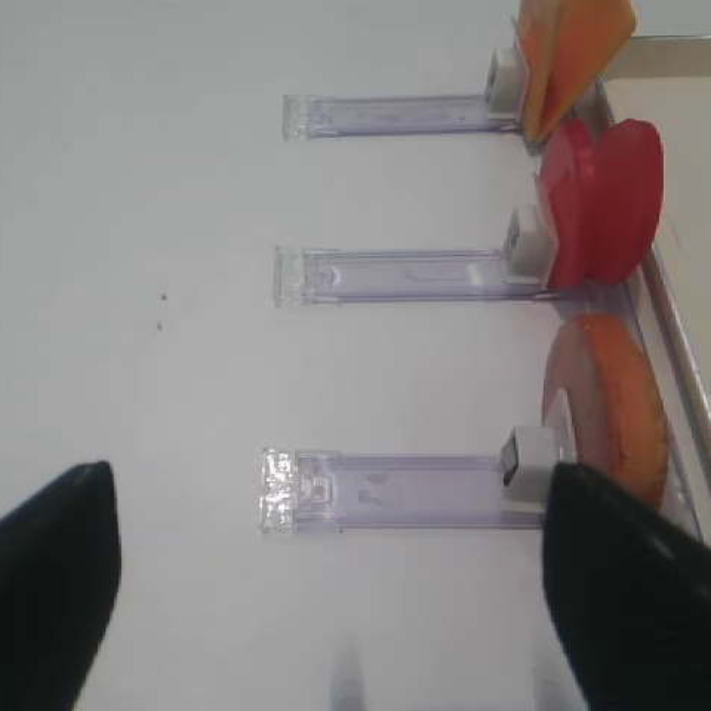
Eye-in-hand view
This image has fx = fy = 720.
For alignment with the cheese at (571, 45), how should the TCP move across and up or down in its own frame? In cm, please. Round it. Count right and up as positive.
14, 6
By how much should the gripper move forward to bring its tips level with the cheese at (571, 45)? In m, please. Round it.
0.34
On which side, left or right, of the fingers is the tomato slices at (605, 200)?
right
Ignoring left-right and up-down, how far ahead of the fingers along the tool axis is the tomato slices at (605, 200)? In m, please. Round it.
0.23
